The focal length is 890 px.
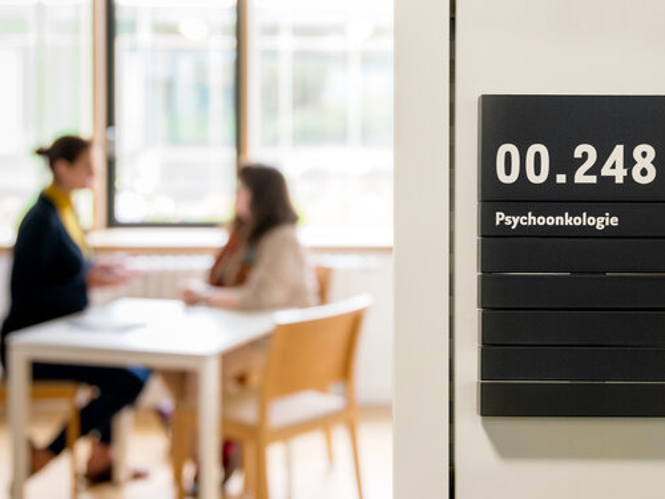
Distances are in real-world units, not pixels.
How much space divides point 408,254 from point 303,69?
4407 mm

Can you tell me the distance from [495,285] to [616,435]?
0.17 metres

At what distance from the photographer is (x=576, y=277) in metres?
0.75

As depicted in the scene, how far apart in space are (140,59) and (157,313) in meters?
2.11

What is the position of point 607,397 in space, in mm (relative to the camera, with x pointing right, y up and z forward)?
(230, -124, 752)

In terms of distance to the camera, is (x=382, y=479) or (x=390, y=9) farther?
(x=390, y=9)

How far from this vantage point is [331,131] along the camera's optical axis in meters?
5.06

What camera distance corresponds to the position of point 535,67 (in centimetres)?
76

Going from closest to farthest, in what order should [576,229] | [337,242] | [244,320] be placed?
[576,229]
[244,320]
[337,242]

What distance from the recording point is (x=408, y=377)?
2.54ft

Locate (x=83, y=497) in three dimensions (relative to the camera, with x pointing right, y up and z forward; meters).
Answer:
(-0.97, -0.96, 3.46)

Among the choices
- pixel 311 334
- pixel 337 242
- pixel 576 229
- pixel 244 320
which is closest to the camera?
pixel 576 229

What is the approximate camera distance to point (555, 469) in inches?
30.7

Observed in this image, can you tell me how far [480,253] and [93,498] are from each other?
9.98ft

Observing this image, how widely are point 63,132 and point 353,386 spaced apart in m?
2.76

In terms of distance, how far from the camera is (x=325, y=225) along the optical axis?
5074mm

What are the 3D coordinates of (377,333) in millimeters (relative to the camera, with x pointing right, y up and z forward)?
(232, -436, 4649)

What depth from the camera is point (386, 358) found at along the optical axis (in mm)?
4642

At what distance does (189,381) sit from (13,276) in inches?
30.2

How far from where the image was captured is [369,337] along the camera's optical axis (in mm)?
4644

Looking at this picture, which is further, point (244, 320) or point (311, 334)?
point (244, 320)

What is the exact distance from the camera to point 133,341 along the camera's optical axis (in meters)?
2.87

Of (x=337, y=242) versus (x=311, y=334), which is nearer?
(x=311, y=334)
